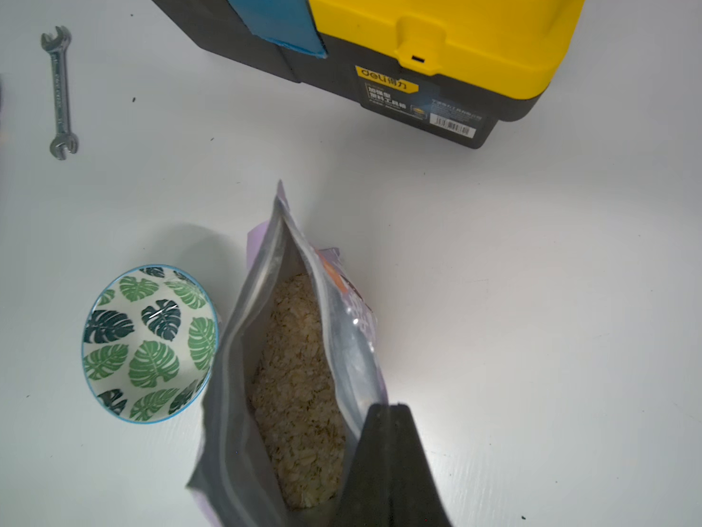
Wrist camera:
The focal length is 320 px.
[INFO] forward gap from the jaw tips along the gripper's axis to the breakfast bowl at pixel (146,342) (cm): 17.2
[INFO] the breakfast bowl lateral position vs fingertips (cm; use signs: + is right): -23.8
